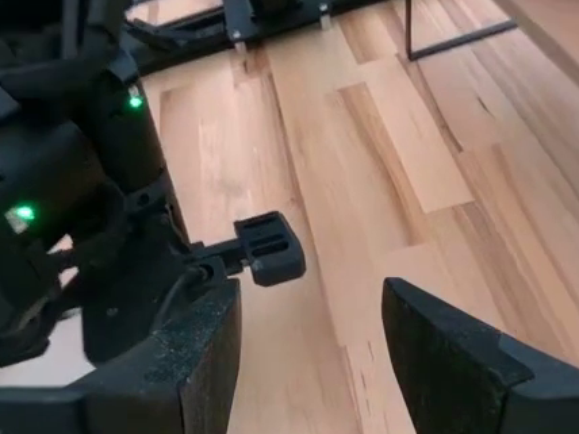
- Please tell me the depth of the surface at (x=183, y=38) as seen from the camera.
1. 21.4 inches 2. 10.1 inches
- 1. 21.4 inches
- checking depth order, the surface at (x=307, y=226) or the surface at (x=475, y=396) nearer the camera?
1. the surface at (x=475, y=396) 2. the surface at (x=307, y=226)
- 1. the surface at (x=475, y=396)
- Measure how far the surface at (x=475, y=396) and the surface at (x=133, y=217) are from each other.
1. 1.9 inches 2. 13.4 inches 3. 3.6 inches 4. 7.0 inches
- 4. 7.0 inches
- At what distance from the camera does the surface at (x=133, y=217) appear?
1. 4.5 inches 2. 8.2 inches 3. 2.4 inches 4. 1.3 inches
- 2. 8.2 inches
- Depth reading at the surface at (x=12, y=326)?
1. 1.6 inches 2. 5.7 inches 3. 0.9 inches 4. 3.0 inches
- 2. 5.7 inches
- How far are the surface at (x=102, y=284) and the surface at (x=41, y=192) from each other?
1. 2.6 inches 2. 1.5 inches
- 1. 2.6 inches
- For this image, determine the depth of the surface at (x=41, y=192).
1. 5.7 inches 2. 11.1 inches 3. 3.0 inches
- 1. 5.7 inches
